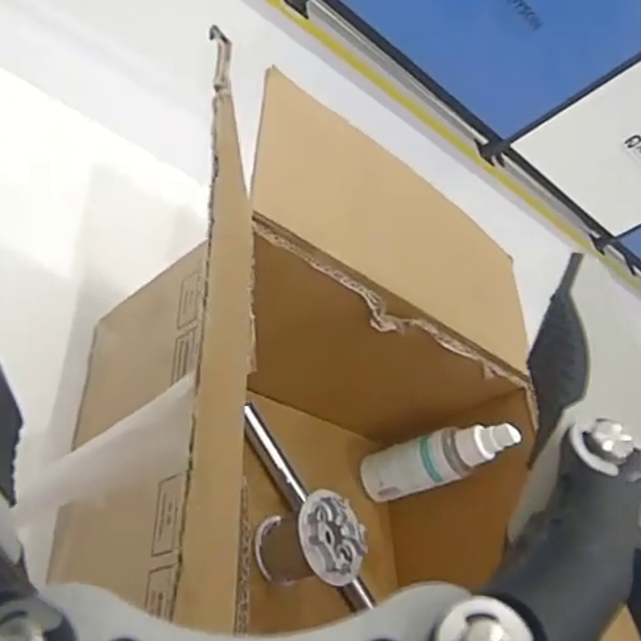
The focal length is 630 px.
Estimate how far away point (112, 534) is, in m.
0.298
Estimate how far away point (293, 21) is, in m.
2.527
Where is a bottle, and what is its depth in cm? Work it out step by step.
Location: (430, 460)
Opposite edges: (363, 483), (520, 431)
Apparent size = √((520 − 363)² + (483 − 431)²) = 165 px
Physical size ≈ 13.7 cm
Depth = focal length × physical size ÷ apparent size = 630 × 13.7 ÷ 165 = 52.3 cm
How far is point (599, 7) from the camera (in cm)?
268.1
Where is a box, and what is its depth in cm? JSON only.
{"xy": [348, 301], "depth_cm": 41.2}
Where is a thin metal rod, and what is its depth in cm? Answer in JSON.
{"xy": [260, 437], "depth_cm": 47.2}
